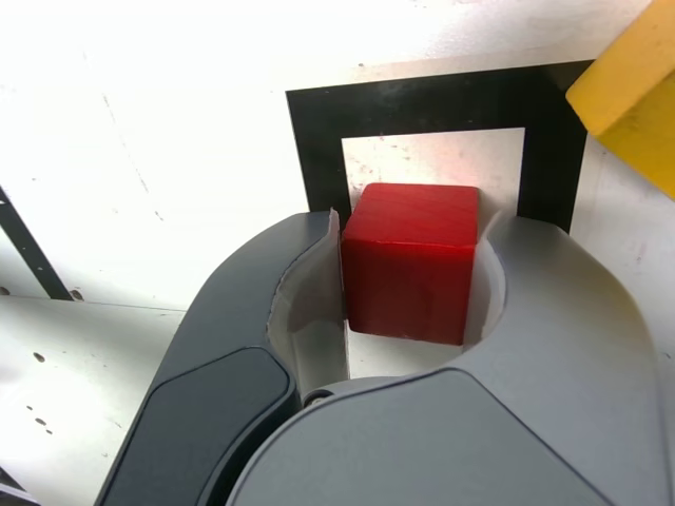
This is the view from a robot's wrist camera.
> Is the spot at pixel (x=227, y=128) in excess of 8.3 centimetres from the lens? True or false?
True.
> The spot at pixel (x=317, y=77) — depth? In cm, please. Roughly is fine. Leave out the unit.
14
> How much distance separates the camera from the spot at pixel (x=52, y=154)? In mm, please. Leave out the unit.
191
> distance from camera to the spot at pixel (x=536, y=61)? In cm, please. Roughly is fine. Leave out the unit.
12
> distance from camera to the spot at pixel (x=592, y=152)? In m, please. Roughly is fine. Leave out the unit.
0.13
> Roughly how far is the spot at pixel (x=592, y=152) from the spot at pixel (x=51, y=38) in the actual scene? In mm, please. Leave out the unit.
200
